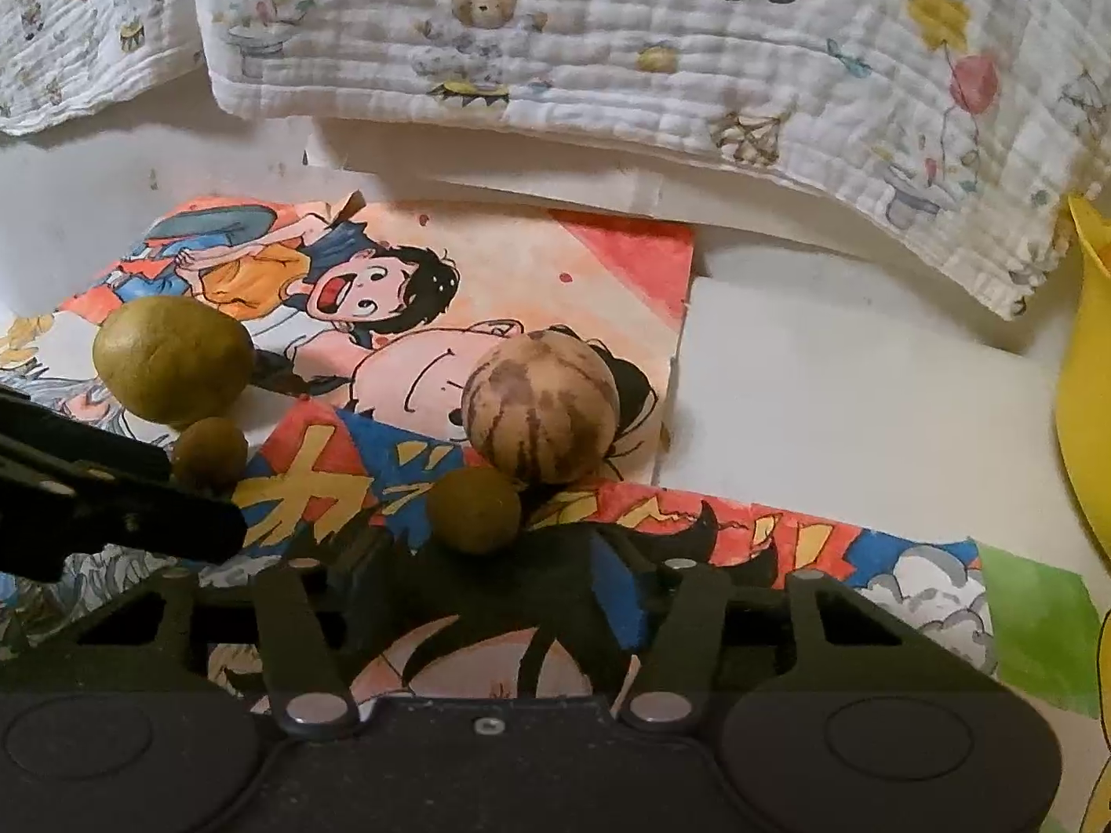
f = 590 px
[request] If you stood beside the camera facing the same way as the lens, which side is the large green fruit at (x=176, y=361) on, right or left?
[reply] left
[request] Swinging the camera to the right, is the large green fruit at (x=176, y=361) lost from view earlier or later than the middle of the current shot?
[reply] earlier
